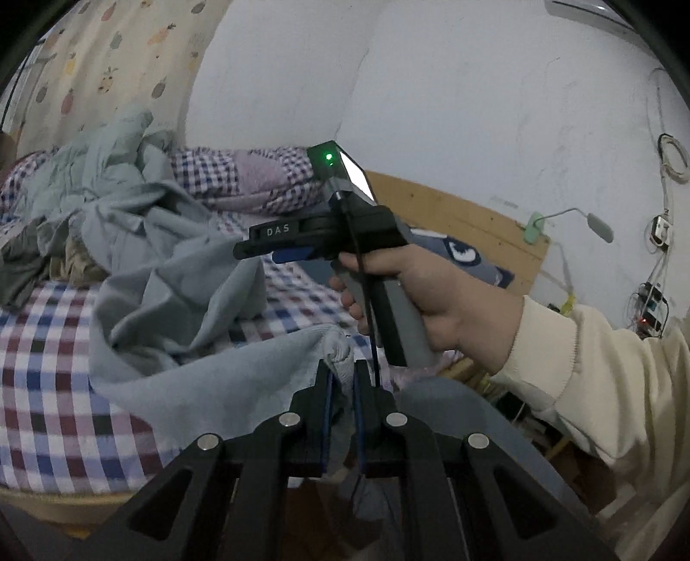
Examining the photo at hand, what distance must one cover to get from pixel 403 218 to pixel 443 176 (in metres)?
0.29

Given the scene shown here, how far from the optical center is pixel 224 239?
1.155 feet

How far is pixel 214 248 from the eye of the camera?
0.34 meters

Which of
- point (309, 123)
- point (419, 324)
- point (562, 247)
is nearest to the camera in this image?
point (419, 324)

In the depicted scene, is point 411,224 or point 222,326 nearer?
point 222,326

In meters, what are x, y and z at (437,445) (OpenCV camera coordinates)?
(0.028, 0.041, 0.063)

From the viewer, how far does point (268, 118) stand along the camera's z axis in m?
1.29

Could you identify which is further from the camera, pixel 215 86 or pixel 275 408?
pixel 215 86

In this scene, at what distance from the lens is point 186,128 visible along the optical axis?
1042 mm

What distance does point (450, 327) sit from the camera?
0.18 metres

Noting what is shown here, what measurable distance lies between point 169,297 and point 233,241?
0.12m

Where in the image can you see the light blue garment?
(207, 371)

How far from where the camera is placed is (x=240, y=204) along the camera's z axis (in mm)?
1033

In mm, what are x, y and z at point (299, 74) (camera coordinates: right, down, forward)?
(-253, -1421, 1218)

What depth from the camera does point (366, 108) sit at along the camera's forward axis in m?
1.42

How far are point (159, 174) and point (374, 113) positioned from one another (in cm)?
136.6

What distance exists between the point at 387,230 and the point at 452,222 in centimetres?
100.6

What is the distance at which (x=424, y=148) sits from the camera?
1.15 metres
